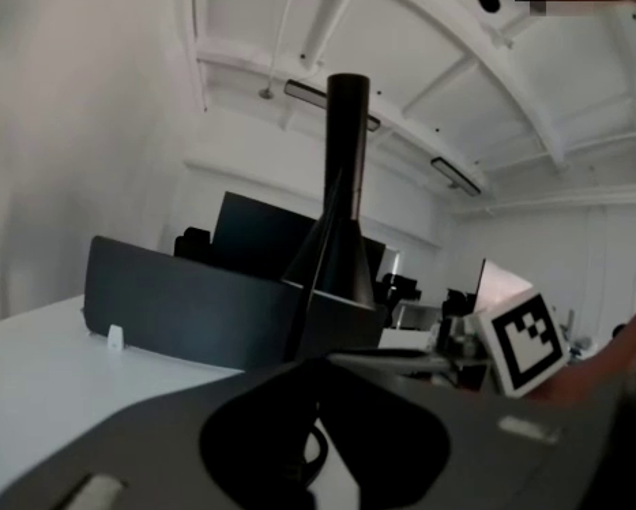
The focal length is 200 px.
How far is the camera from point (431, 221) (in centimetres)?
436.1

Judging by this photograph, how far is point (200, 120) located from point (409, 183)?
164.34 inches

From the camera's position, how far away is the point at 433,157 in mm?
3274

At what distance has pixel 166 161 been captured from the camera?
209.3cm

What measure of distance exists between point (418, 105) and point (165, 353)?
11.229ft

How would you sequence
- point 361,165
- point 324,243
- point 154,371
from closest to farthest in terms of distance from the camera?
point 324,243 → point 361,165 → point 154,371

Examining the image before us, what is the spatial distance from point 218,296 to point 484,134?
389.9cm

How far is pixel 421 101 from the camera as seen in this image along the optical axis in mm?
2205

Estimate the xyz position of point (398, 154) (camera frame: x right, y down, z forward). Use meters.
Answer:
(1.497, -1.876, 3.522)

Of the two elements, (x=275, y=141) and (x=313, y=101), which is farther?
(x=275, y=141)

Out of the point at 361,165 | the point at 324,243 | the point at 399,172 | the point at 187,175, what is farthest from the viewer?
the point at 399,172

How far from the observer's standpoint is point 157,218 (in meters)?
2.23

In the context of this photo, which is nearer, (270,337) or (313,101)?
(270,337)

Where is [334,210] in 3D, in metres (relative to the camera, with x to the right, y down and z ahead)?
(0.017, -0.047, 0.214)

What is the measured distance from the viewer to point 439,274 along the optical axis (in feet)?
14.56

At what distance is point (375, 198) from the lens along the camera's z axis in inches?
152.96

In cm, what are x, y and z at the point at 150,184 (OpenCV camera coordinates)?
(-186.4, -80.6, 186.3)

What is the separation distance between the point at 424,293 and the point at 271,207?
4857 millimetres

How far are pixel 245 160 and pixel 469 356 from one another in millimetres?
3609

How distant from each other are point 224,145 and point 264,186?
3.191 ft

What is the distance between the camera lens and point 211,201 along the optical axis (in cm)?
295.3

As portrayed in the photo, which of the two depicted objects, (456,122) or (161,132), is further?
(456,122)

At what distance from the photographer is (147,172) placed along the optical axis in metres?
1.74
